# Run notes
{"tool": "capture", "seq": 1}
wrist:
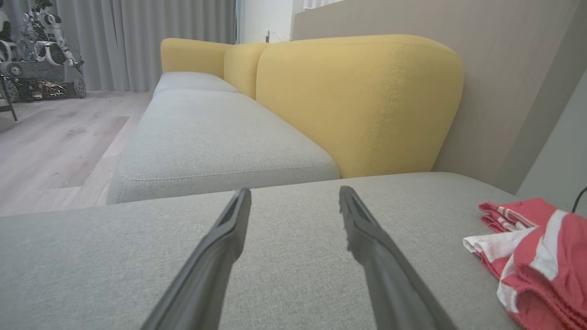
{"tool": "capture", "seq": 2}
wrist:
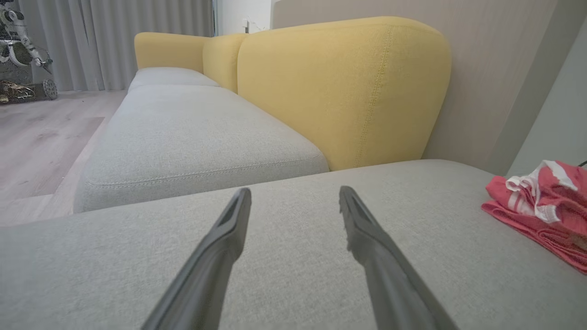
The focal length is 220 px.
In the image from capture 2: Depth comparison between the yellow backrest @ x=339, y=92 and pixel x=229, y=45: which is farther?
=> pixel x=229, y=45
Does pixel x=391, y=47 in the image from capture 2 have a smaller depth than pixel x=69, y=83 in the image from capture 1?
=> yes
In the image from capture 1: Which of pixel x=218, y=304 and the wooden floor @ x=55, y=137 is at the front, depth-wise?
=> pixel x=218, y=304
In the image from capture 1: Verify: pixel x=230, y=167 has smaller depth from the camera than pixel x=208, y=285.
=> no
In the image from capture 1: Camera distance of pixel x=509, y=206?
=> 34.9cm
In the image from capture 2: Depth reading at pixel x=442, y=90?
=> 60.0cm
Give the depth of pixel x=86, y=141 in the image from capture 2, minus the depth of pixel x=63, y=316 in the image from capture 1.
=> 115.6cm
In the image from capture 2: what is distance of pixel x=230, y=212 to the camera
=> 9.2cm
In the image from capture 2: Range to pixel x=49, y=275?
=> 17.7cm
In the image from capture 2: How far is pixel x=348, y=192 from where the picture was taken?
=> 9.7cm
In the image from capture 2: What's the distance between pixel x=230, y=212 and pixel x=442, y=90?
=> 71.1cm
